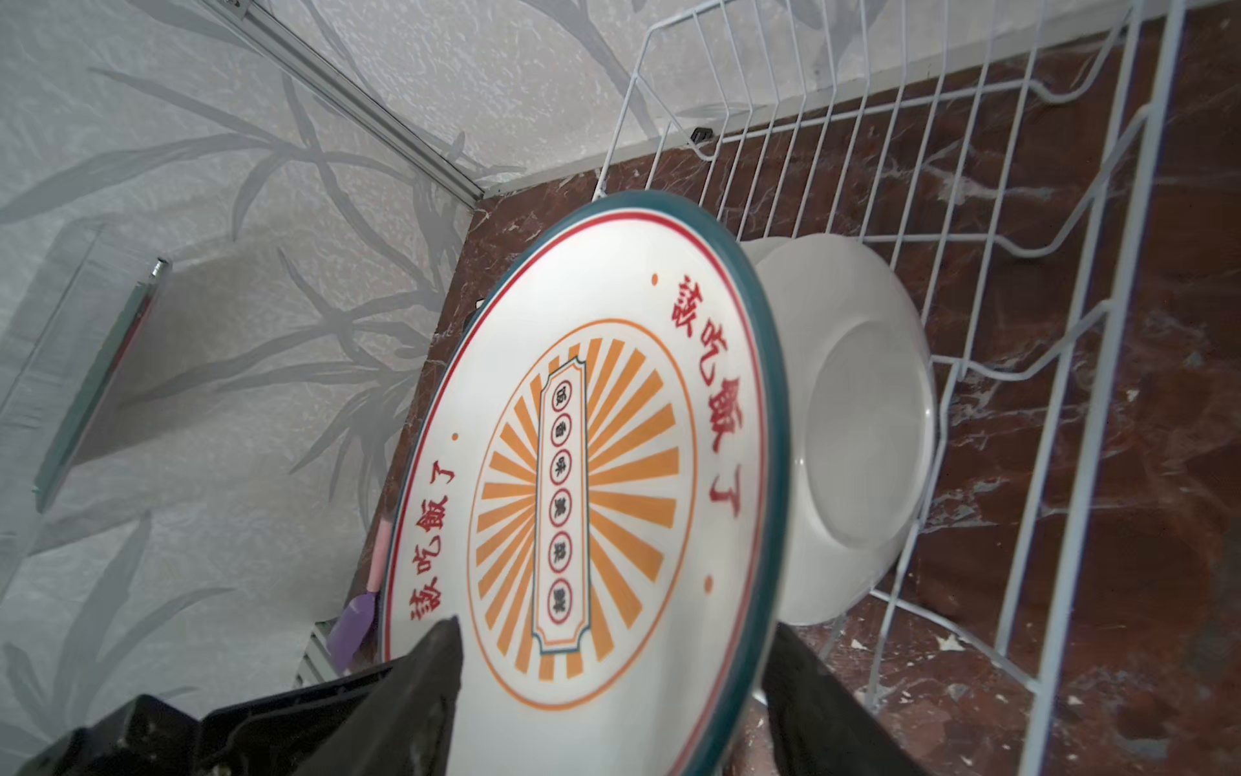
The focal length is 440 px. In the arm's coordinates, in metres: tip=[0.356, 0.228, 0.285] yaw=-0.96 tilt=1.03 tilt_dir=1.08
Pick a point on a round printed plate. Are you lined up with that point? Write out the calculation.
Round printed plate: pixel (592, 518)
Spot straight below the gripper: (637, 635)
Offset right in the picture ≈ -0.019 m
Offset up in the picture ≈ 0.028 m
Picture right, in the arm's axes = (cos(yaw), sin(yaw)) = (cos(-0.96), sin(-0.96)) = (0.574, -0.819)
Picture up, in the arm's axes = (-sin(yaw), cos(yaw)) = (0.819, 0.574)
Move = offset right × picture right + offset up × picture up = -0.019 × (0.574, -0.819) + 0.028 × (0.819, 0.574) = (0.012, 0.032) m
Target = tip + move = (0.356, 0.228) + (0.012, 0.032) = (0.368, 0.260) m
Length of the move = √(0.012² + 0.032²) = 0.034 m
Lined up (within 0.02 m)? 0.034 ≥ 0.02, so no
